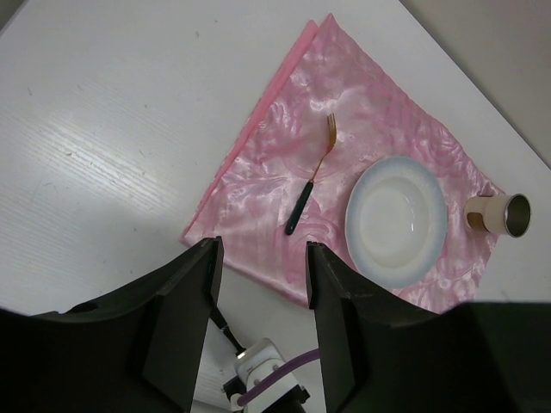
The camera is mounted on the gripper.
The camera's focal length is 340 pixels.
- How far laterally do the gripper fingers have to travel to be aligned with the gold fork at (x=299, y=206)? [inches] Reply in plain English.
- For the fingers to line up with the gold fork at (x=299, y=206), the hand should shift 1.5 in to the right.
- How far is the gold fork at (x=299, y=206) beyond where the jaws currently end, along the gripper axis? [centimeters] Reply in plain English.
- Along the tool axis, the gold fork at (x=299, y=206) sits beyond the tool tip by 23.1 cm.
